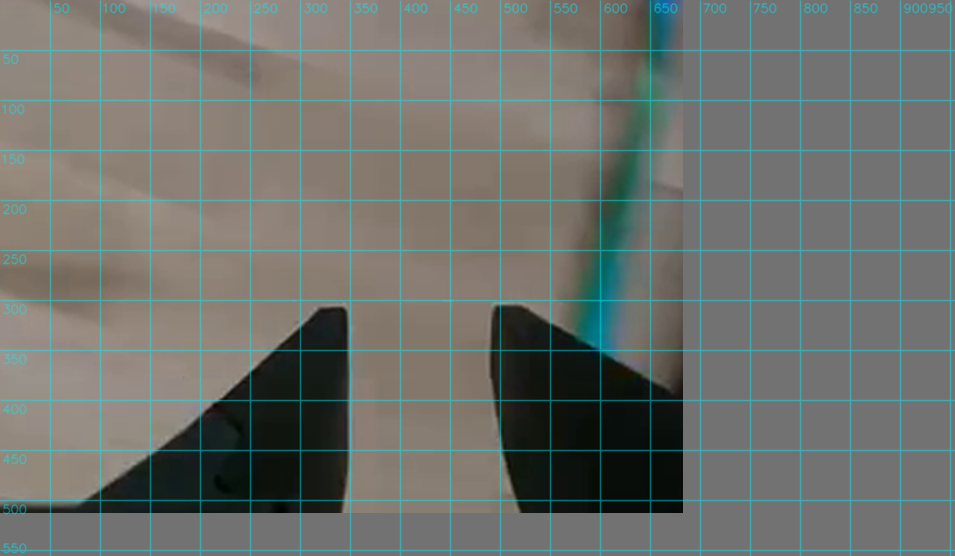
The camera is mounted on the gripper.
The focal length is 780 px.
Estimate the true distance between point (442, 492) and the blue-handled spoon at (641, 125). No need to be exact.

4 inches.

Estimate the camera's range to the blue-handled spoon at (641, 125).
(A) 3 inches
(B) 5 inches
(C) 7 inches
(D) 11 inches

(C) 7 inches

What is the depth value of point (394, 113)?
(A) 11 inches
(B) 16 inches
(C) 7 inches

(C) 7 inches

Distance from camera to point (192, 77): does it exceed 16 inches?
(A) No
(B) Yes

(A) No

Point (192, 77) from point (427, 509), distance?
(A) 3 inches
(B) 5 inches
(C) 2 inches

(B) 5 inches

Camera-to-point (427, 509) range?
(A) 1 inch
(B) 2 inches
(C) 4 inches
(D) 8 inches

(D) 8 inches

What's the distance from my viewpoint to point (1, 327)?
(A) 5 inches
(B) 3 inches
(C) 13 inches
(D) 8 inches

(D) 8 inches

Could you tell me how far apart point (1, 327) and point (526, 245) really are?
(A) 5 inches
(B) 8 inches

(A) 5 inches

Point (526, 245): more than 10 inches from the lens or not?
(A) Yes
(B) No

(B) No

